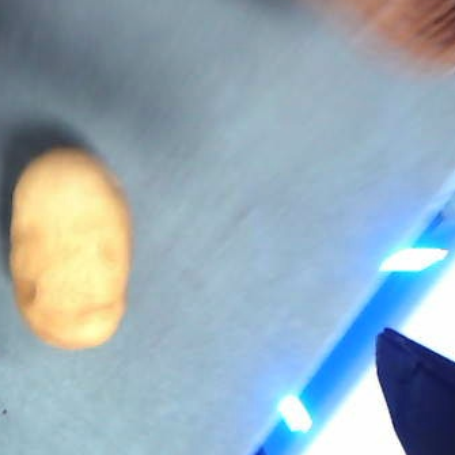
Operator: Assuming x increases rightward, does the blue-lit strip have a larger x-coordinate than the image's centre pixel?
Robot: yes
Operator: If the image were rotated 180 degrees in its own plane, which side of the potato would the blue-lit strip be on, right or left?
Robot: left
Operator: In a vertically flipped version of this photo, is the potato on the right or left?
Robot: left
